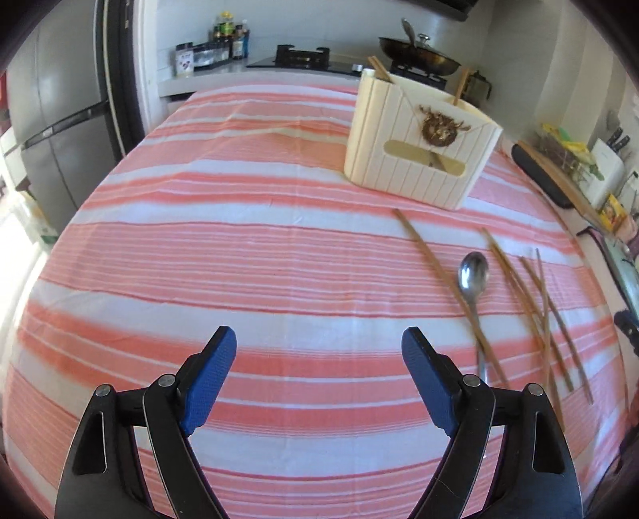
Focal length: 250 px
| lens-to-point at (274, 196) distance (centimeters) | 23.5 |
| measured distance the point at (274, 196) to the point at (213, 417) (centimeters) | 19.8 |
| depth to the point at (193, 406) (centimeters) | 6.3 |
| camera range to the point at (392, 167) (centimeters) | 23.9 |
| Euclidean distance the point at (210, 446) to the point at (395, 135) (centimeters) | 28.9 |
